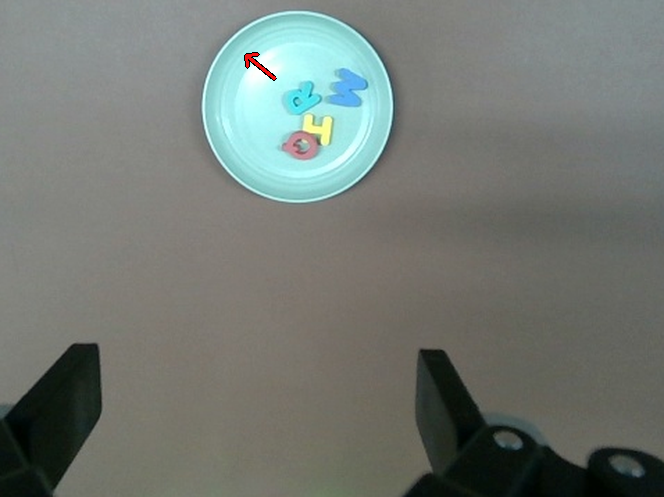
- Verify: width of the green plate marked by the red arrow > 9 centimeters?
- yes
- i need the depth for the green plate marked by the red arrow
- approx. 56.8 centimeters
